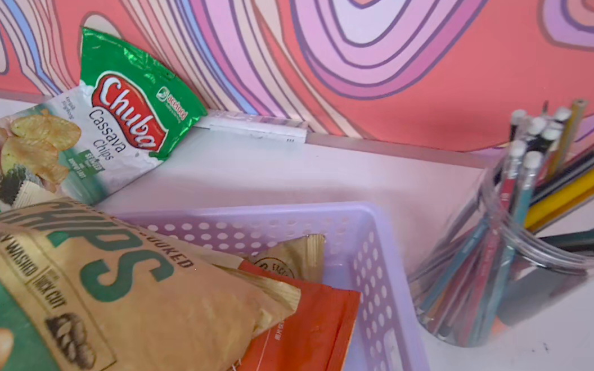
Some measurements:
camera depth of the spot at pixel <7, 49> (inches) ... 18.7
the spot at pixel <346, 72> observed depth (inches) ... 17.9
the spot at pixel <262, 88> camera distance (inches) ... 18.9
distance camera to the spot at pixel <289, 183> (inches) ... 17.2
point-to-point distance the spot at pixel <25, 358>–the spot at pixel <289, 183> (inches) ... 13.0
